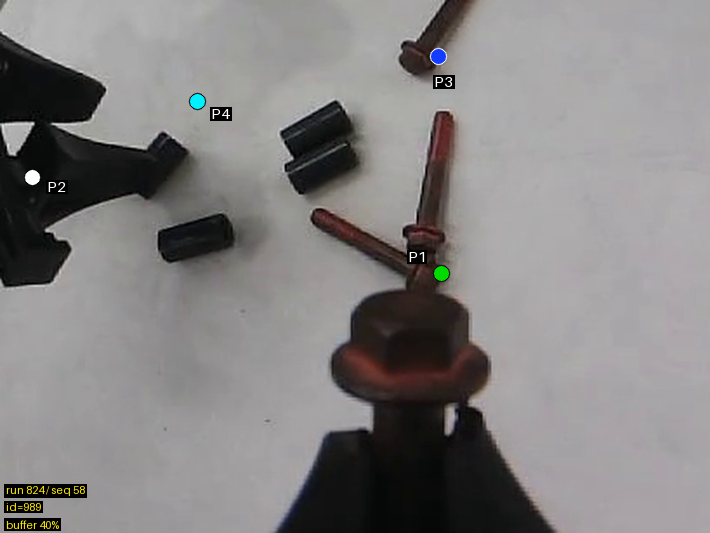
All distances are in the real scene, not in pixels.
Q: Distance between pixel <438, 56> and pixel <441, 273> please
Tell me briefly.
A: They're about 4.8 inches apart.
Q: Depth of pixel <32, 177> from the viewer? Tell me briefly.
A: Close to 14.1 inches.
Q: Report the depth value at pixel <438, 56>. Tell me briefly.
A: About 17.6 inches.
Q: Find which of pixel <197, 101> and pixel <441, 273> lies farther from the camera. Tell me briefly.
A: Pixel <197, 101> lies farther out.
